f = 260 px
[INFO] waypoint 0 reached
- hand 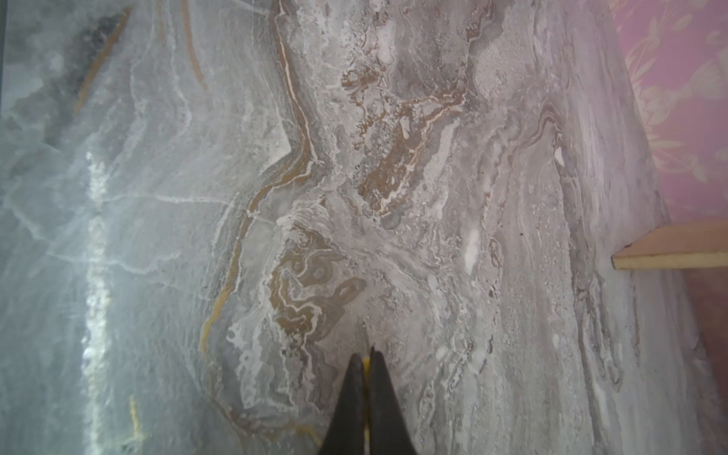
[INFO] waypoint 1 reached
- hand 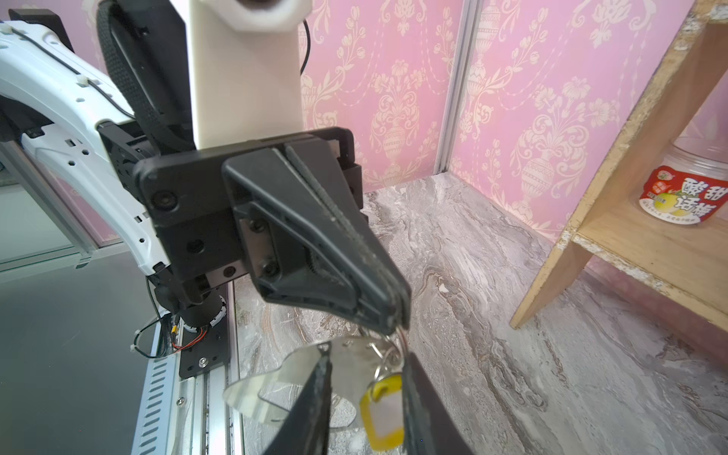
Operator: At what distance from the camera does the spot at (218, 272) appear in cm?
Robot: 12.5
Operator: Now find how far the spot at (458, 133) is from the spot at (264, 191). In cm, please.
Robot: 88.5
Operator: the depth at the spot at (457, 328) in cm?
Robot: 45.8
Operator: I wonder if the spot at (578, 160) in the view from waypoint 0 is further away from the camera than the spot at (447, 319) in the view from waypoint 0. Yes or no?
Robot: Yes.
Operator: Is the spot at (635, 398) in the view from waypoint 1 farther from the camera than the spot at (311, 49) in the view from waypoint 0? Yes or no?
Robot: Yes.
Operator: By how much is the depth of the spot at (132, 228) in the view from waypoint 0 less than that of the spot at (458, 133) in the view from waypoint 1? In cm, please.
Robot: 75.8
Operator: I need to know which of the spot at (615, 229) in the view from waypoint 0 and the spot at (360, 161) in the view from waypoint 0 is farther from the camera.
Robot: spot at (615, 229) in the view from waypoint 0
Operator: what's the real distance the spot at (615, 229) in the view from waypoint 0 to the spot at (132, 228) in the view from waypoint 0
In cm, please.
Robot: 44.5
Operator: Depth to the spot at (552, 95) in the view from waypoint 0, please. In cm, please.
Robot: 29.5
